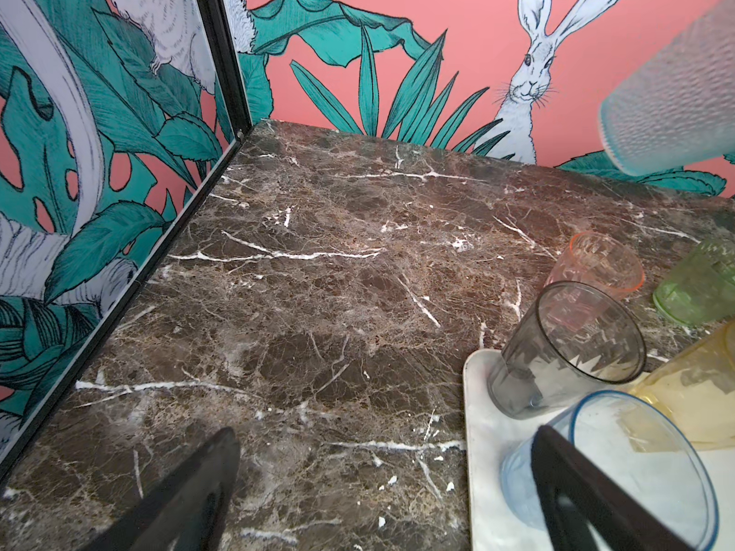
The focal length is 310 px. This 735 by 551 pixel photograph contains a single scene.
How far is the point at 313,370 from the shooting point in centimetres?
35.0

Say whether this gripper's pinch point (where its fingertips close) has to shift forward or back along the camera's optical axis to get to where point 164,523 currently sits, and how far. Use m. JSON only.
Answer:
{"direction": "back", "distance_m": 0.027}

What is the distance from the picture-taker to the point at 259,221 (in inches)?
18.51

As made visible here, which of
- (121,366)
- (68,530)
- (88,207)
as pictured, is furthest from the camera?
(88,207)

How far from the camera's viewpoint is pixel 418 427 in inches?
12.68

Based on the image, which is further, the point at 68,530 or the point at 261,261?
the point at 261,261

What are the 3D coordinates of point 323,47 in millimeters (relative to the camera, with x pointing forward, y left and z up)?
(531, 76, 370)

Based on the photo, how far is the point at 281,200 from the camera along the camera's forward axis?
1.637ft

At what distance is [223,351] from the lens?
0.36 metres

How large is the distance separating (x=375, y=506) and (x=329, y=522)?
41mm

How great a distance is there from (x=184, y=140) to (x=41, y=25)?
8.73 inches

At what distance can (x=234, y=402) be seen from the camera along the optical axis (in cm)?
32.7

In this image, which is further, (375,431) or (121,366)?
(121,366)

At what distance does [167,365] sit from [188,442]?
8.2cm

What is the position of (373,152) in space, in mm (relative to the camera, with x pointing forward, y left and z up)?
(591, -11, 221)

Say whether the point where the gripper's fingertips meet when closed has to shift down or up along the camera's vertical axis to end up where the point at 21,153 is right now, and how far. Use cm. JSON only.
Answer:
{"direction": "up", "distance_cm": 15.4}

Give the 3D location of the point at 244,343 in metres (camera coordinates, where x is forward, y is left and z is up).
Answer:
(0.363, 0.140, -0.072)

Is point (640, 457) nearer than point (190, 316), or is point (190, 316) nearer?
point (640, 457)

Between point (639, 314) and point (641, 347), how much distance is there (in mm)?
258

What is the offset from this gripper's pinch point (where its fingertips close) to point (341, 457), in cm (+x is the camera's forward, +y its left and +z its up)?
(20.9, 2.8, -11.5)

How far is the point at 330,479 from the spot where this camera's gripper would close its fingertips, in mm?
239

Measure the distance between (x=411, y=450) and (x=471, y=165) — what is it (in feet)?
1.58

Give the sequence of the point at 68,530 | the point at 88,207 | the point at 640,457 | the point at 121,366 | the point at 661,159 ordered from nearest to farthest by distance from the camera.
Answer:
the point at 661,159
the point at 640,457
the point at 68,530
the point at 121,366
the point at 88,207

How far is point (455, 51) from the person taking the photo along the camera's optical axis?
0.50 meters

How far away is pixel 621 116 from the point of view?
184mm

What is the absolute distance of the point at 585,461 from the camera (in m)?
0.07

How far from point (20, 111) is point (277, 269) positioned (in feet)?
0.88
